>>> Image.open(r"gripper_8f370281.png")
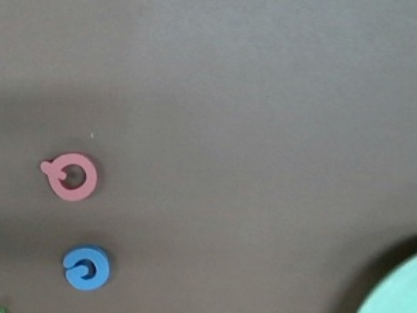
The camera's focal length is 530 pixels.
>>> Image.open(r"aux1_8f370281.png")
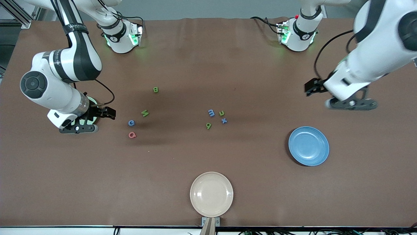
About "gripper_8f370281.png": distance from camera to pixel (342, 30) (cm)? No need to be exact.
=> It's 36 cm away.
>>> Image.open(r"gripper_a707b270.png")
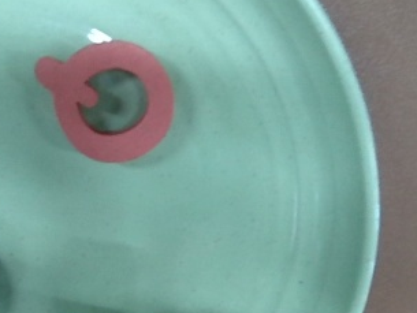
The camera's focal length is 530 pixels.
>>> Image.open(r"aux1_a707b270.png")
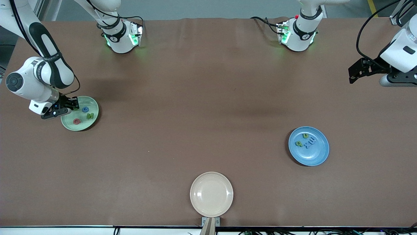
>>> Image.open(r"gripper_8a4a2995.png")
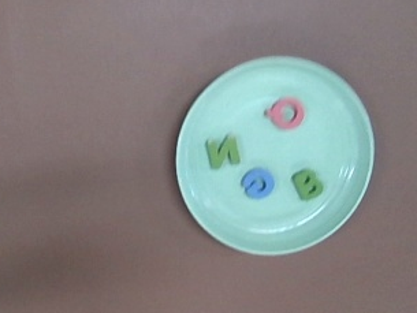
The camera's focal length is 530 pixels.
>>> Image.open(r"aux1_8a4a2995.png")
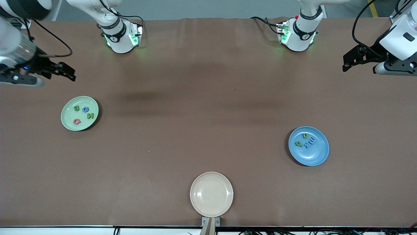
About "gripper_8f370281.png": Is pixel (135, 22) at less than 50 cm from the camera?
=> Yes
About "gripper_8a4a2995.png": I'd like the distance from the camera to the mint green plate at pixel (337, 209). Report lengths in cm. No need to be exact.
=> 56 cm, roughly.
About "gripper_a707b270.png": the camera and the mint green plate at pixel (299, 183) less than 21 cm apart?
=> Yes
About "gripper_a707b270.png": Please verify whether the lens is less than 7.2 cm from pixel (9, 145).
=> No
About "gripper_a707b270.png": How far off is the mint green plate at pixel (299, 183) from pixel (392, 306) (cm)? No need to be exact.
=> About 6 cm, straight-line.
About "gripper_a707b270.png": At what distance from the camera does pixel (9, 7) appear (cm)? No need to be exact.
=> It's about 14 cm away.
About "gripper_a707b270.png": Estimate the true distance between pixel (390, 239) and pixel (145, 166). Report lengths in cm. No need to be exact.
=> Just about 8 cm.
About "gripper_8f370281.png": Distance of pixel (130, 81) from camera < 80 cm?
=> Yes
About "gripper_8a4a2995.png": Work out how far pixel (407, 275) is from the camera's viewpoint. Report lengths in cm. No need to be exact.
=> Close to 61 cm.
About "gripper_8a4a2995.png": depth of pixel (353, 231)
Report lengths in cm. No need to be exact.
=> I'd estimate 59 cm.
